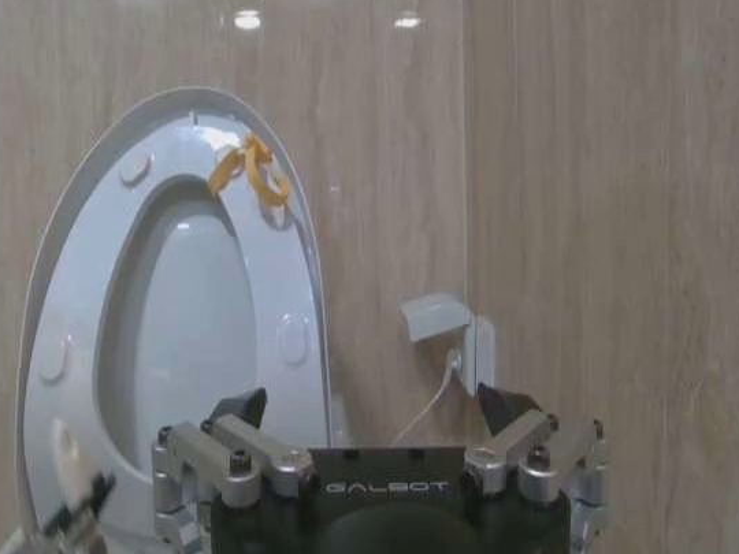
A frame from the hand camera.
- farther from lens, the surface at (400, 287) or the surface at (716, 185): The surface at (400, 287).
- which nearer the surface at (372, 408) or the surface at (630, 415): The surface at (630, 415).
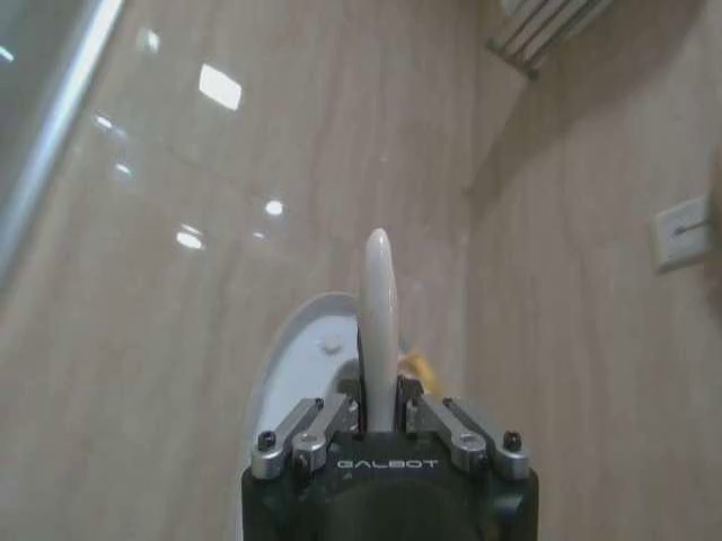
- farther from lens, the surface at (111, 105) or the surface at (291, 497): The surface at (111, 105).
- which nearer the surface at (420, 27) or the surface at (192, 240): The surface at (192, 240).
